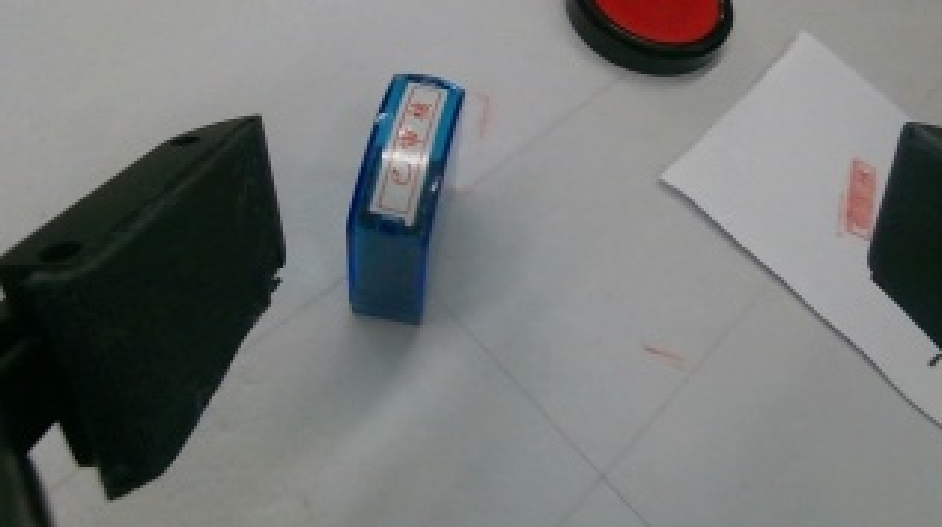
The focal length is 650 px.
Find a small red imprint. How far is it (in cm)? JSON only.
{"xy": [860, 192], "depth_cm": 24.6}
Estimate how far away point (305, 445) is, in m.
0.17
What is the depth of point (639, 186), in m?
0.23
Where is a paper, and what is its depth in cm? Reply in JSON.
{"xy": [785, 171], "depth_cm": 24.4}
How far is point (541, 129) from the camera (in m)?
0.23
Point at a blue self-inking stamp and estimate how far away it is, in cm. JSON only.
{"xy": [400, 186], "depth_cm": 14.7}
